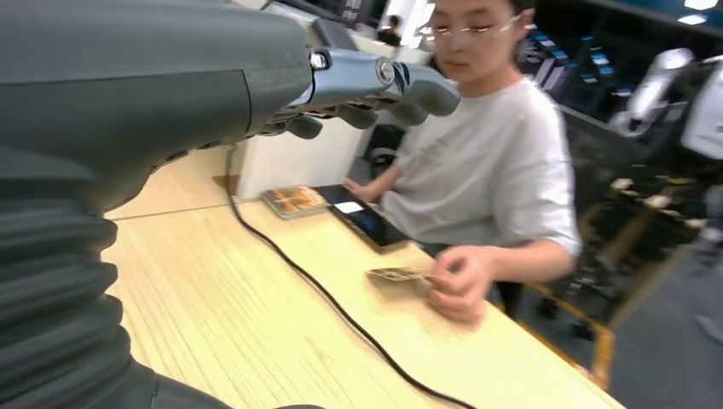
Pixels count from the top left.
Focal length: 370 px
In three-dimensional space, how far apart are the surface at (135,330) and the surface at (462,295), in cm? The actual distance between the surface at (135,330) and the surface at (462,295) is close to 34.8 cm.
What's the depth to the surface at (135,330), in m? In camera coordinates, the surface at (135,330) has a depth of 0.290 m.
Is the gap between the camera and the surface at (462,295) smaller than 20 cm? no
